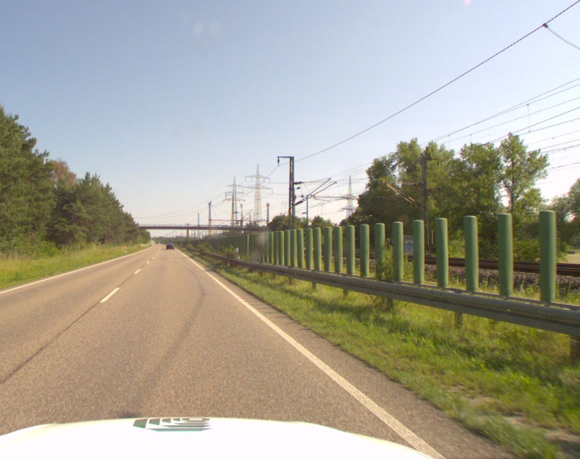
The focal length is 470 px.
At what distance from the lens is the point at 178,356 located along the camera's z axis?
6.13 meters

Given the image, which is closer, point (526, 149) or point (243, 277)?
point (243, 277)

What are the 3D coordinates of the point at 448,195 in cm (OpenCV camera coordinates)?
(1855, -416, 6612)

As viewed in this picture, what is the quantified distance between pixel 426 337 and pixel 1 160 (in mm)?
27541

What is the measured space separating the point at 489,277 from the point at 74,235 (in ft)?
161

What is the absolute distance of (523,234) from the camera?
60.8 m

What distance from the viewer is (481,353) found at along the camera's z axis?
7.01 metres

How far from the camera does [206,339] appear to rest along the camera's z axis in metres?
7.27

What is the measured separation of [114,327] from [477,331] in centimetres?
594

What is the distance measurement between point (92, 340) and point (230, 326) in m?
2.61

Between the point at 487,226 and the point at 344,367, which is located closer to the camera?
the point at 344,367

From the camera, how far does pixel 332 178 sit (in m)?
51.9

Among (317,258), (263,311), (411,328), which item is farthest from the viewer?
(317,258)

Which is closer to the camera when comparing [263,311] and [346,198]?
[263,311]

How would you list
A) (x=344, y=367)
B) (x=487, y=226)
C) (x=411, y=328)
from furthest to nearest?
(x=487, y=226), (x=411, y=328), (x=344, y=367)

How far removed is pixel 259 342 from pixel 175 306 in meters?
4.25

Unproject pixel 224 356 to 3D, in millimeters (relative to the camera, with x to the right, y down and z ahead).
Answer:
(-906, 1685, 6266)

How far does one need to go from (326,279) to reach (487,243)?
55550 millimetres

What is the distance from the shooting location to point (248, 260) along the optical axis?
21927 mm

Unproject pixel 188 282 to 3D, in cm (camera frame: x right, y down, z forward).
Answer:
(-396, 201, 1768)

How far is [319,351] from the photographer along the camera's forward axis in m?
6.81

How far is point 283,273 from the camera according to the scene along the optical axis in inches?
627

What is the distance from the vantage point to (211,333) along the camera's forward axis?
7.84 m
